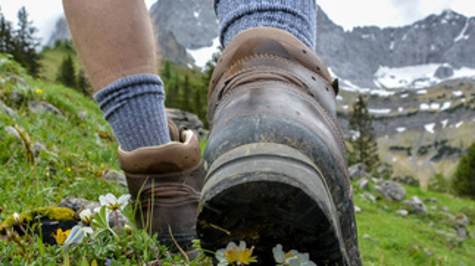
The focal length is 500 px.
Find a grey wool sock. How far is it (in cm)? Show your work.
Position in the image: (266, 3)
Endpoints: (213, 2), (315, 3)
Apparent span = sqrt((315 - 213)^2 + (3 - 2)^2) = 102 px
Actual span ≈ 8.9 cm
Distance from the camera = focal length * actual span / apparent span = 500 * 8.9 / 102 = 43.6 cm
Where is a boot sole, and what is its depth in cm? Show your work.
Position in the image: (271, 209)
Endpoints: (206, 171), (353, 257)
Apparent span = sqrt((353 - 206)^2 + (257 - 171)^2) = 170 px
Actual span ≈ 10.1 cm
Distance from the camera = focal length * actual span / apparent span = 500 * 10.1 / 170 = 29.7 cm
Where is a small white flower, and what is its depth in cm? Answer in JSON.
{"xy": [293, 260], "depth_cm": 30.2}
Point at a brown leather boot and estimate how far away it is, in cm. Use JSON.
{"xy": [277, 160], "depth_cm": 30.1}
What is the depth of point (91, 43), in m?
0.416
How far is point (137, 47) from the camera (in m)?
0.427
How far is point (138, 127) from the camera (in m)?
0.442
